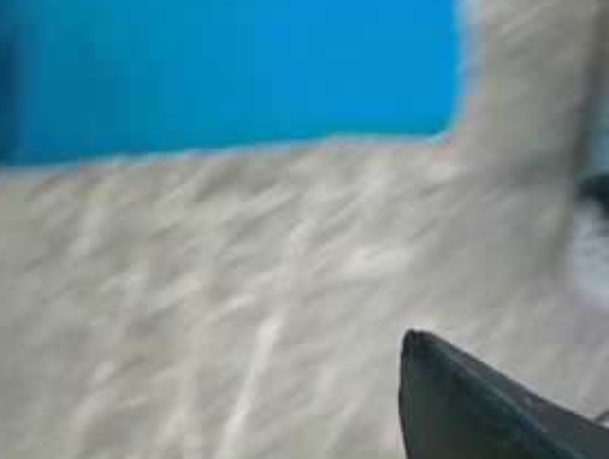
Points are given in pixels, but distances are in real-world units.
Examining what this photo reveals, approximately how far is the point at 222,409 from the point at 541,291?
282 mm

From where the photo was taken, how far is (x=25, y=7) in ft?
0.70

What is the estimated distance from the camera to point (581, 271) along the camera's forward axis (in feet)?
1.83

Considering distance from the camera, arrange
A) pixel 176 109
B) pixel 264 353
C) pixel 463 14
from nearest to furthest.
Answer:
1. pixel 176 109
2. pixel 264 353
3. pixel 463 14

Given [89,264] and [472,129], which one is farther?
[472,129]

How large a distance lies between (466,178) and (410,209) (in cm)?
5.0

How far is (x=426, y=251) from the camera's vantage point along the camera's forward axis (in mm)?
436

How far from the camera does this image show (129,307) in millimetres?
288

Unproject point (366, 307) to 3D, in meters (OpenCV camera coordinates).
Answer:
(0.027, 0.036, 0.405)

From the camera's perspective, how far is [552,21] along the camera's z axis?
0.49 metres

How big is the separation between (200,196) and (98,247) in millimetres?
46

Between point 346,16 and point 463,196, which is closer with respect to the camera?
point 346,16

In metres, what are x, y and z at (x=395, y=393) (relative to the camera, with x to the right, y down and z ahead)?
(0.044, 0.082, 0.442)

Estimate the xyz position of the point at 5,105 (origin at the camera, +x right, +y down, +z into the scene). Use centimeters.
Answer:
(-7.7, -3.2, 21.6)

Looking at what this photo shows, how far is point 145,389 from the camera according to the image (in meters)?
0.30

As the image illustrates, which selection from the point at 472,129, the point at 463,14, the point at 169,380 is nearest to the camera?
the point at 169,380

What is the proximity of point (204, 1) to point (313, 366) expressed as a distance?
18.0cm

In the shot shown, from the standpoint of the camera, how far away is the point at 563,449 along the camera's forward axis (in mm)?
96

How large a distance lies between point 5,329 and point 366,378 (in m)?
0.21

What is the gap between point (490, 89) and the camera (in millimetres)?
452

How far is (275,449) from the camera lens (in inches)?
14.68

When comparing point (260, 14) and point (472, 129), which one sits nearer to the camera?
point (260, 14)

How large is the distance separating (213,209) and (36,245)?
0.08 meters
